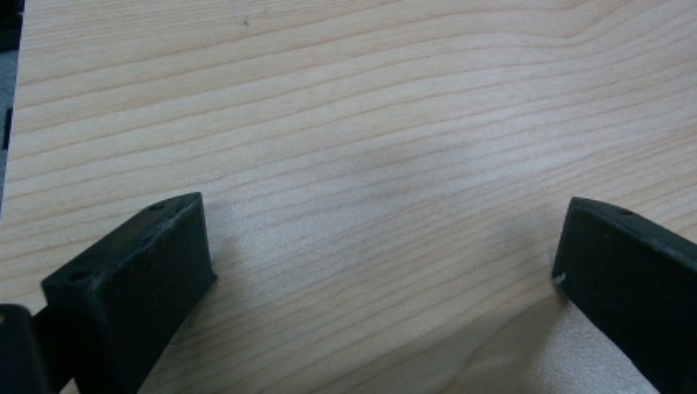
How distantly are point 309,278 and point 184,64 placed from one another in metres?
0.106

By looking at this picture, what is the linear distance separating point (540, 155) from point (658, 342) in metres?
0.086

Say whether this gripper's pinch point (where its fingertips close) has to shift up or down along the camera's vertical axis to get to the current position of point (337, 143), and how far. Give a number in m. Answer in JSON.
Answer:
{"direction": "up", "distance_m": 0.028}

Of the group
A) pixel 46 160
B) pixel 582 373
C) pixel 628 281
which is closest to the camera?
pixel 628 281

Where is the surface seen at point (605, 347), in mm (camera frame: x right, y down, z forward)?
(83, 49, 115)

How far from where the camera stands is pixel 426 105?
0.148 meters

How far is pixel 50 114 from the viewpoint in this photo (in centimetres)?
14.0

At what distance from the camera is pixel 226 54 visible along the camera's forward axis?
0.154 metres

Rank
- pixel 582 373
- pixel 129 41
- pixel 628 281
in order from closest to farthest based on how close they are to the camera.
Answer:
pixel 628 281 < pixel 582 373 < pixel 129 41

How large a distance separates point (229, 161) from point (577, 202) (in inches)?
4.47

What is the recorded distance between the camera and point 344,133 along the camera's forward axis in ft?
0.464

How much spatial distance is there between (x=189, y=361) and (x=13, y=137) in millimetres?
114

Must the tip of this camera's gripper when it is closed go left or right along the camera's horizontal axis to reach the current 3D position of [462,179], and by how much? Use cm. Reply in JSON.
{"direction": "right", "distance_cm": 3.4}

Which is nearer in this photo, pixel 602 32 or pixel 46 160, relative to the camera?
pixel 46 160

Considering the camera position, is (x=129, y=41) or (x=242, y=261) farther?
(x=129, y=41)

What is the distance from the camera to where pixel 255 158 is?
0.136 meters

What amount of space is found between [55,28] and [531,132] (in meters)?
0.212

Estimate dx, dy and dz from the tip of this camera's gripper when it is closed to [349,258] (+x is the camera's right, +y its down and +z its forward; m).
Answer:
(-0.009, 0.014, 0.009)

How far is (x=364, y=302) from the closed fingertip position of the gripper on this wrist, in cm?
2.8

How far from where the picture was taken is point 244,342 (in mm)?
111

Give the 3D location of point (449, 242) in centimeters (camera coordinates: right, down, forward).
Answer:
(3.6, 1.6, 12.7)

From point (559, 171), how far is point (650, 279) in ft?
0.251

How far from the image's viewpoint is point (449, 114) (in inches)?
5.80

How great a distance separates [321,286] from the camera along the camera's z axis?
119mm

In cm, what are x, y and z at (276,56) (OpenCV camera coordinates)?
(-3.1, -6.1, 15.5)

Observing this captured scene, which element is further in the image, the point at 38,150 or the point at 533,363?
the point at 38,150

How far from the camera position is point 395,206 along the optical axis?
131 mm
